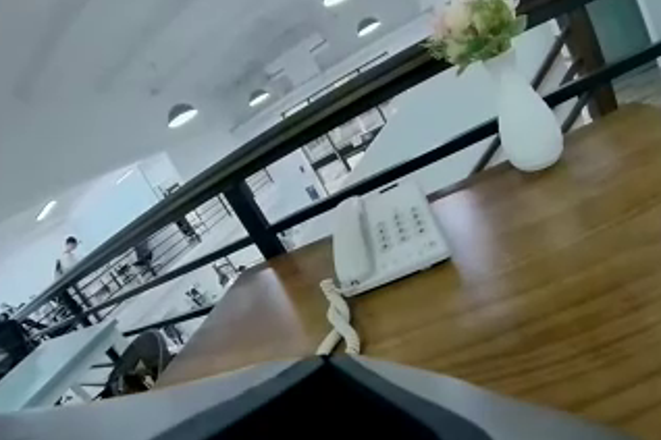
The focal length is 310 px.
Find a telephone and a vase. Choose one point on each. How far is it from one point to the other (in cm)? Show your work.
Telephone: pixel (387, 235), depth ≈ 51.0 cm
Vase: pixel (531, 131), depth ≈ 50.3 cm
Gap across the image ≈ 32.5 cm
Depth gap = 51.0 - 50.3 = 0.7 cm
Distance = √(gap across the image² + depth gap²) = √(32.5² + 0.7²) = 32.5 cm
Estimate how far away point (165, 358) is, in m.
0.915
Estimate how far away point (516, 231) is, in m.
0.416
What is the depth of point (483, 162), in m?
2.167
